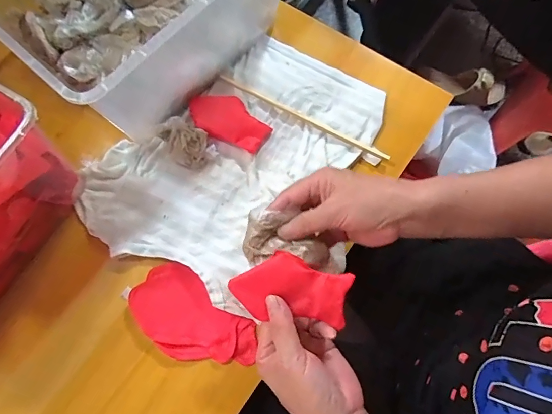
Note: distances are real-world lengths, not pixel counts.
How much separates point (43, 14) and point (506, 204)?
0.57 metres

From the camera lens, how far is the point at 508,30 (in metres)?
0.65

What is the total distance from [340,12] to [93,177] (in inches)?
38.08

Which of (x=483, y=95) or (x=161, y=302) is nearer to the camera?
(x=161, y=302)

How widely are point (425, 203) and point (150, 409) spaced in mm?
327

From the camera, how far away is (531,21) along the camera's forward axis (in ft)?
2.04

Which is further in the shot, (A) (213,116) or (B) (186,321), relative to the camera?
(A) (213,116)

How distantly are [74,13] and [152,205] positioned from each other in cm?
27.0

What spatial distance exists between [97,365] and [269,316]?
0.20 meters

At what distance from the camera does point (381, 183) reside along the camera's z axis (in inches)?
13.21

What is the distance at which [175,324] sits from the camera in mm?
400

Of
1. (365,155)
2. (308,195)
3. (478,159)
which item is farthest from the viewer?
(478,159)

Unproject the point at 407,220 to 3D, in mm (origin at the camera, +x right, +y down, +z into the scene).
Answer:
(111, 11, 328)

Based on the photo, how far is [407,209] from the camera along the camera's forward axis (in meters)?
0.32

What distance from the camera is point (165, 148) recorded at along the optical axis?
1.518ft

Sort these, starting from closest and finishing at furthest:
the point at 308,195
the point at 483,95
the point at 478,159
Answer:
the point at 308,195
the point at 478,159
the point at 483,95

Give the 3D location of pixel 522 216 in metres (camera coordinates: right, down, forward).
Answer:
(0.211, 0.008, 0.333)

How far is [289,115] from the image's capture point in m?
0.47

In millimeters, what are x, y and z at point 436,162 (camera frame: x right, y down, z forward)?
(371, -102, 900)

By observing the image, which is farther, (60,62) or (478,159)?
(478,159)

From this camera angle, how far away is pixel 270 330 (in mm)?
336

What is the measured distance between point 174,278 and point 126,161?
152 mm

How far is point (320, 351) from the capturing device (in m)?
0.36
